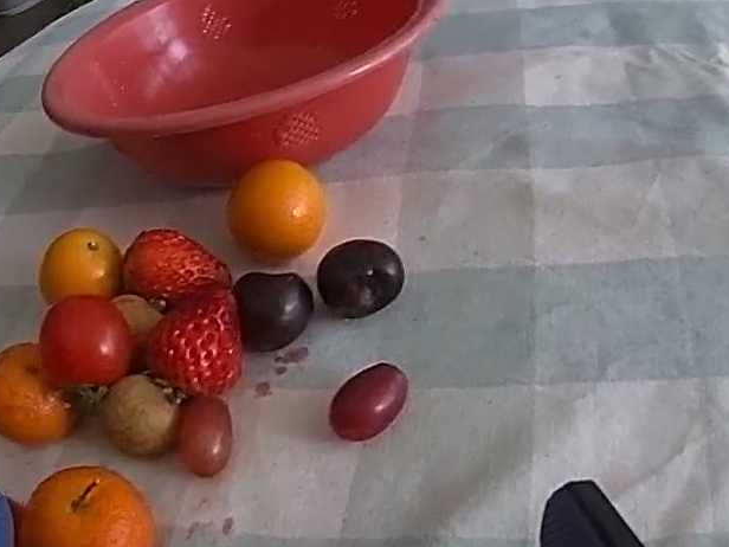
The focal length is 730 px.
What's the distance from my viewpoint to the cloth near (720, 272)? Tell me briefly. 8.7 inches.
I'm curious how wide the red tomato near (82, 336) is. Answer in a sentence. I'd put it at 1.3 inches.
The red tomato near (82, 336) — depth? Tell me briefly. 9.0 inches from the camera.
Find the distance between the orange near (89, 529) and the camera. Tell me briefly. Roughly 7.5 inches from the viewpoint.
